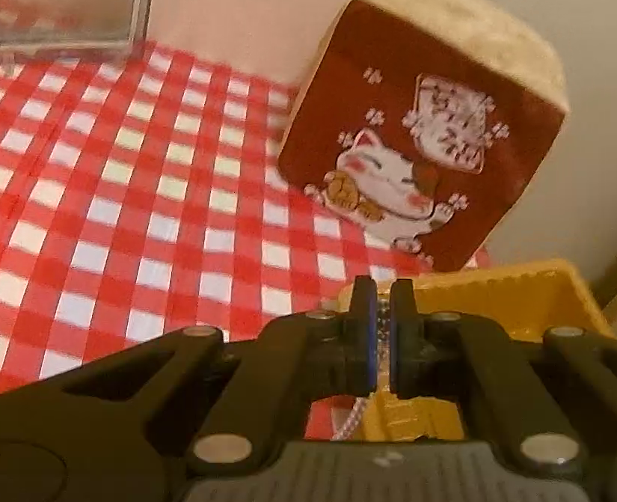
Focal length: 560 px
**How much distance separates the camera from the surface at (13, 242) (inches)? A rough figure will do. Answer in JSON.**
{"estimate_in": 16}

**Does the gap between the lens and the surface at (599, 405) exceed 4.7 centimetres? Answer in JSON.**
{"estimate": true}

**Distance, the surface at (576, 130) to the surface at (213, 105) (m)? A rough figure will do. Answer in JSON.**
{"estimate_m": 0.54}

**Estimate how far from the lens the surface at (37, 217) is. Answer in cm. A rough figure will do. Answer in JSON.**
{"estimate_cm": 42}

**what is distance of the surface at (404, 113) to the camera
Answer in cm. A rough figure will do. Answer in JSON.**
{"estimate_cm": 50}

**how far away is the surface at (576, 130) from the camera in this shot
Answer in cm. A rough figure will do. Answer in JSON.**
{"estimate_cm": 77}

